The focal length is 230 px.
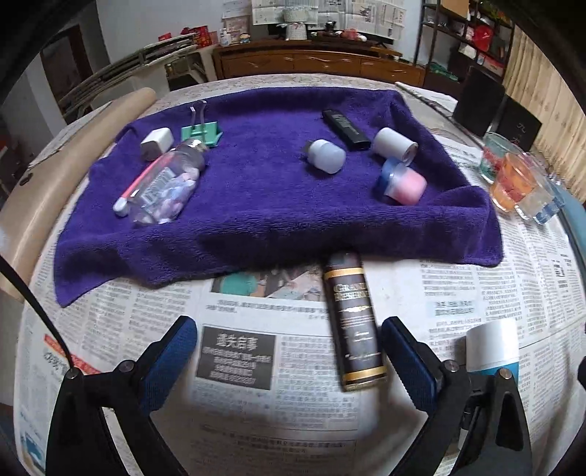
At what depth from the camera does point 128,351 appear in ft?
0.348

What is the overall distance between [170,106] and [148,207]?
0.343 metres

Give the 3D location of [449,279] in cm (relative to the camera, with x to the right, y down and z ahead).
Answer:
(10.9, 1.7, 12.4)

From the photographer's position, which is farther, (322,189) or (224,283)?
(322,189)

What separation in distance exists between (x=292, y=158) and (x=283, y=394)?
0.173 m

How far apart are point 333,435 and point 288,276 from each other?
9.3 cm

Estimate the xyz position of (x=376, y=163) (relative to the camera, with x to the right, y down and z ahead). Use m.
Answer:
(0.076, -0.080, 0.176)

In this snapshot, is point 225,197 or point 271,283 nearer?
point 271,283

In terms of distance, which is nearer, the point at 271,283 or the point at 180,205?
the point at 271,283

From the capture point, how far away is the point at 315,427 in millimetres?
87

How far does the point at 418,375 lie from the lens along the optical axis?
0.222ft

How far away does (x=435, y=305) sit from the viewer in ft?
0.382

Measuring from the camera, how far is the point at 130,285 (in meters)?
0.129

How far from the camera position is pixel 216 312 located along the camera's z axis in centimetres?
12.0

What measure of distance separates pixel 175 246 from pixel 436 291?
0.518 ft

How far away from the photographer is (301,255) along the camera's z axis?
12.4 centimetres

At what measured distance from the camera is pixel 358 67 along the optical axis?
132.8 cm

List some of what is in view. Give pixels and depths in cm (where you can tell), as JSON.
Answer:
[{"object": "green binder clip", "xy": [201, 130], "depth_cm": 19.2}, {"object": "pink pen", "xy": [137, 183]}, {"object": "white roll", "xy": [396, 145], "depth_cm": 15.5}, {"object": "clear pill bottle", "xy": [169, 187]}, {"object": "white plug", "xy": [158, 141], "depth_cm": 18.2}, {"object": "purple towel", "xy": [264, 212], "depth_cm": 10.6}]
